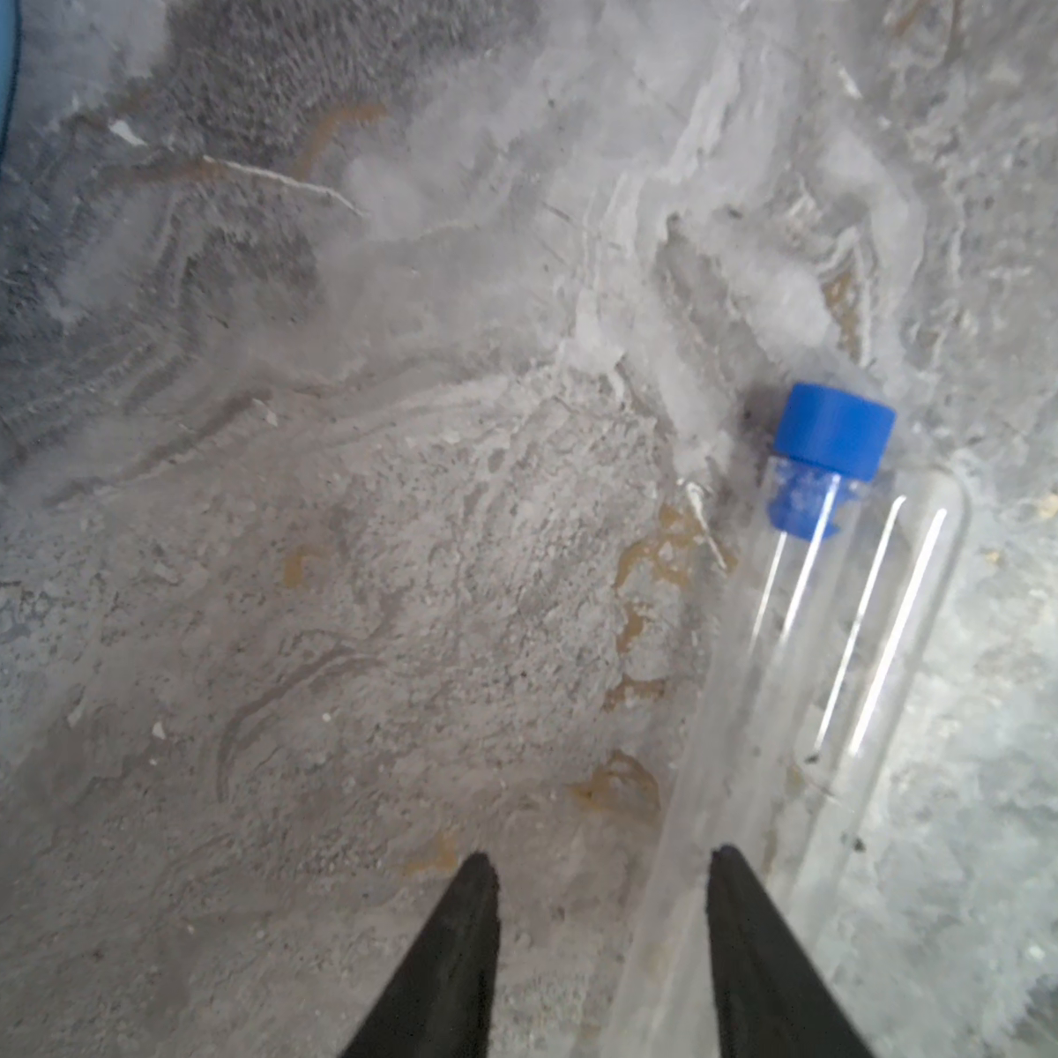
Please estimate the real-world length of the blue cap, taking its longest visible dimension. approx. 0.6 in
